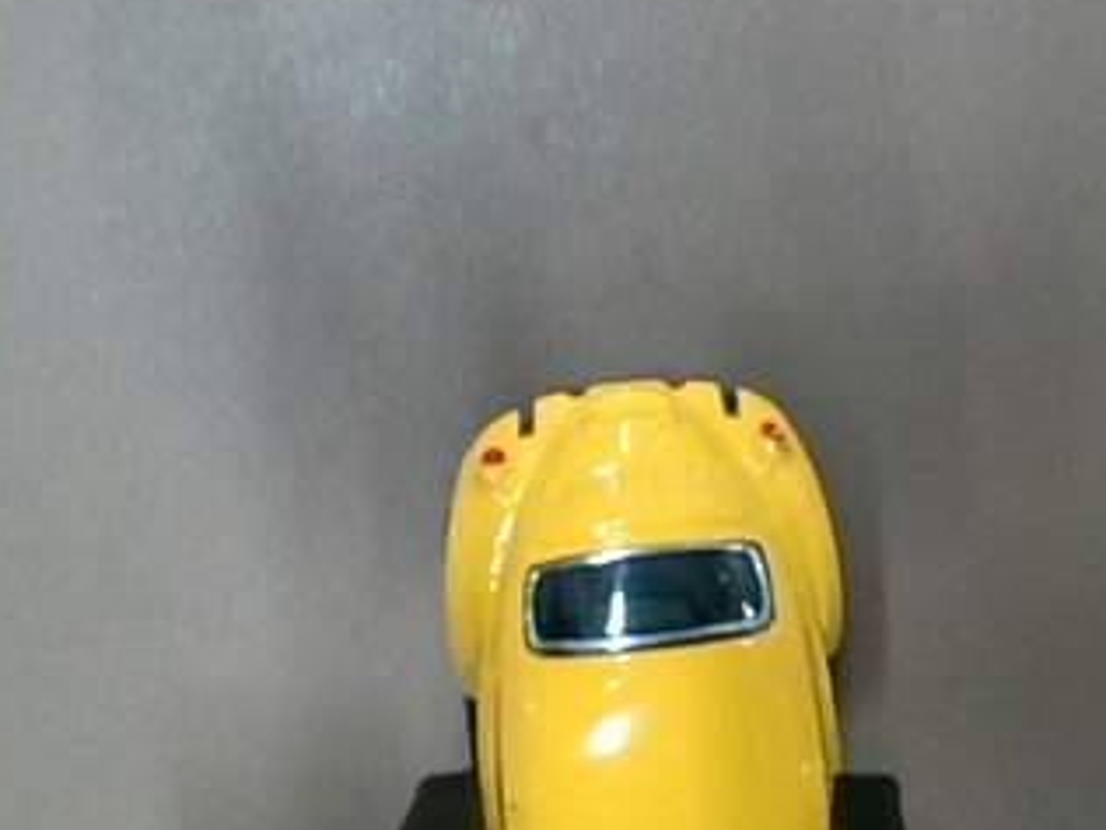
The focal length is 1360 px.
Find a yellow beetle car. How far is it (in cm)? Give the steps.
Pixel: (645, 583)
Edge pixels: (480, 785), (830, 778)
Span in the image = √((830 - 480)² + (785 - 778)²) = 350 px
Actual span ≈ 3.8 cm
Distance from the camera = focal length · actual span / span in the image = 1360 · 3.8 / 350 = 14.8 cm
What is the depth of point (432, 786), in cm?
15.6
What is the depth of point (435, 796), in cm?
15.2
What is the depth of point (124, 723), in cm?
17.2
